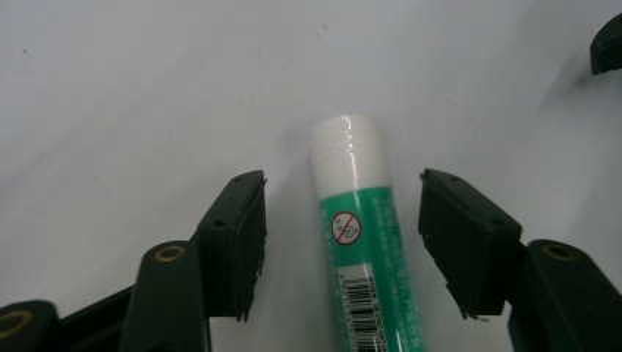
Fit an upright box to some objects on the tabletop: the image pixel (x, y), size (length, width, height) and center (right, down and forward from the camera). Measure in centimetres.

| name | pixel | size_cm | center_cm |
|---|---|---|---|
| black plastic object | [474, 244] | [4.3, 1.2, 4.4] | [4.5, 1.9, 9.9] |

